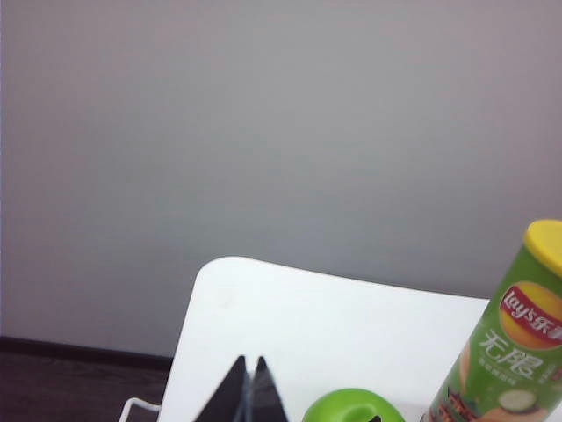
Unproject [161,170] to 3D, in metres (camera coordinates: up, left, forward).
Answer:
(0.084, 0.254, 0.796)

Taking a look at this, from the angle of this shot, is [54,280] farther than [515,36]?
Yes

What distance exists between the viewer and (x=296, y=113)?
73.5cm

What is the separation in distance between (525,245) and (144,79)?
2.162ft

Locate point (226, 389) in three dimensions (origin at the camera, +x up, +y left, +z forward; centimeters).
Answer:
(-3.7, 1.3, 8.3)

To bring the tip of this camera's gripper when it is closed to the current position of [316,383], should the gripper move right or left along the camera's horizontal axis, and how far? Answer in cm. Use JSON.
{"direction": "right", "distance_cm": 3.5}

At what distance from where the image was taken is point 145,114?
737mm

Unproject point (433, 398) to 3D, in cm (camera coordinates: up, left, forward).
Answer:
(-17.4, -13.5, 37.3)

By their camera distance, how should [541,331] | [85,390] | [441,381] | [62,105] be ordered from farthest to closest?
[85,390]
[62,105]
[441,381]
[541,331]

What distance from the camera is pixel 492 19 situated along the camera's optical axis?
2.148 ft

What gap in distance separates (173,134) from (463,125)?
544 millimetres

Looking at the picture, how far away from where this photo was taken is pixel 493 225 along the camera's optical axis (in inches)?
34.22

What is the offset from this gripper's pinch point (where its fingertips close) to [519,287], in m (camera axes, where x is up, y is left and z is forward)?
(-0.008, -0.151, 0.151)

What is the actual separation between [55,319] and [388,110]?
951 mm

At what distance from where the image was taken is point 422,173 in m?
0.800

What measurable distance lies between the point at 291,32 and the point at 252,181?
28.7 cm

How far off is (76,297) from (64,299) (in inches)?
1.30

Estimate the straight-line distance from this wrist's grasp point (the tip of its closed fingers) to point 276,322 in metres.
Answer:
0.338

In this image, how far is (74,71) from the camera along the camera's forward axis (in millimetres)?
700

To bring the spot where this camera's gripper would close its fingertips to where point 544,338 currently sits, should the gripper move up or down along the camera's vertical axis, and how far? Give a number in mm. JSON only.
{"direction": "down", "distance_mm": 37}

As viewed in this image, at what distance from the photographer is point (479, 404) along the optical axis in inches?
10.94

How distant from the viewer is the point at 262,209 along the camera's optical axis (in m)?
0.845

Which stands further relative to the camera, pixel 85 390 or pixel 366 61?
pixel 85 390

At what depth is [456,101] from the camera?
72.4cm

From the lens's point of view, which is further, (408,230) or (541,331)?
(408,230)

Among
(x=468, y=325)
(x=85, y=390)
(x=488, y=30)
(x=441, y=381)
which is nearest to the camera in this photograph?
(x=441, y=381)

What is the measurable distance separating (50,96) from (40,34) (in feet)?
0.342
